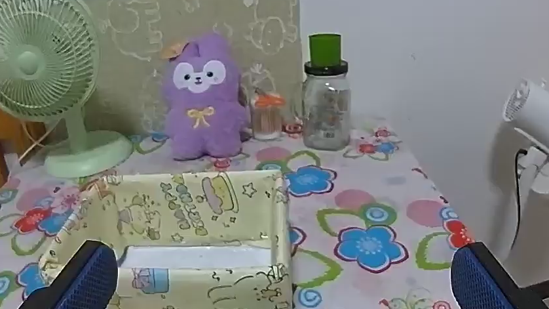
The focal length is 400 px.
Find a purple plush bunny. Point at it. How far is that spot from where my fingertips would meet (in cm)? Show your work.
Where the fingertips would meet: pixel (286, 241), depth ~ 12.9 cm
Purple plush bunny: pixel (200, 81), depth ~ 65.5 cm
Ahead = object depth - fingertip depth = 65.5 - 12.9 = 52.6 cm
Right of the fingertips ~ -13.6 cm
Down from the fingertips ~ -11.6 cm
Total distance = sqrt(ahead**2 + right**2 + down**2) = sqrt(52.6**2 + (-13.6)**2 + (-11.6)**2) = 55.6 cm
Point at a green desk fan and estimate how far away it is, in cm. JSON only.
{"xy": [37, 37], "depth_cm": 48.7}
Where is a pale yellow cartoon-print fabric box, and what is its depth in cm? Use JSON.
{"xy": [186, 208], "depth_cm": 40.0}
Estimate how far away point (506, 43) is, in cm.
76.0
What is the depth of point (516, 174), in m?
0.698
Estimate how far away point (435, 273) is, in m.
0.368
